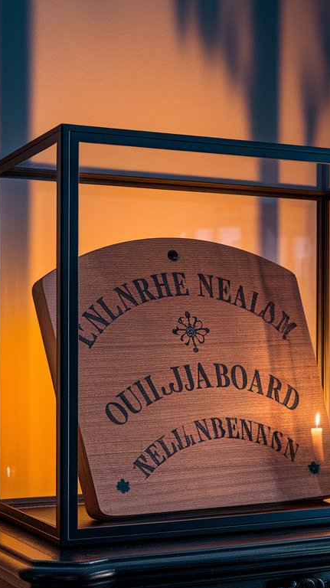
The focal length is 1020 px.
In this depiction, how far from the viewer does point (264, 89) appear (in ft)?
5.73

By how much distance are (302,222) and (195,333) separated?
24cm

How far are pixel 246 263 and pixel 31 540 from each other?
1.45ft

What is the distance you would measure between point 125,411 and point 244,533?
7.8 inches

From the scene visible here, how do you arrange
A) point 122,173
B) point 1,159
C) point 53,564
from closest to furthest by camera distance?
point 53,564
point 122,173
point 1,159

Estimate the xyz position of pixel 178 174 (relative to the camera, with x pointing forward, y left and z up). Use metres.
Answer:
(1.23, -0.02, 0.14)

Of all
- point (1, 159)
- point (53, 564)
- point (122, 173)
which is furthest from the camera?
point (1, 159)

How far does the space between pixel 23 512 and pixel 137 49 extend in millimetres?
779

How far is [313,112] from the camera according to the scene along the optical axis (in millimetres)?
1791

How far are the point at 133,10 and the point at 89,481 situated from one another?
0.82 metres

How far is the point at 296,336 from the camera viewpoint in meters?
1.34

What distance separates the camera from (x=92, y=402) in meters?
1.16

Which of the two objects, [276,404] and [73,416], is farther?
[276,404]

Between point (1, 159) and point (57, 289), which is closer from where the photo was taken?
point (57, 289)

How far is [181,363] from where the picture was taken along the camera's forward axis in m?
1.23

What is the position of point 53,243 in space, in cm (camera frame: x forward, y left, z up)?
(113, 12, 5)

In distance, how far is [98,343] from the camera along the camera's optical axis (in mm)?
1182

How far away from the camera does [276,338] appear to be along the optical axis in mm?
1317

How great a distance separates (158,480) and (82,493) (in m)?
0.09

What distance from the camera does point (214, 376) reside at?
1253 mm

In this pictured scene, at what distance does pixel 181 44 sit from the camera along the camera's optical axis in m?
1.67

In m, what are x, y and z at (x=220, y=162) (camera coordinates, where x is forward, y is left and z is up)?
(1.23, -0.07, 0.16)
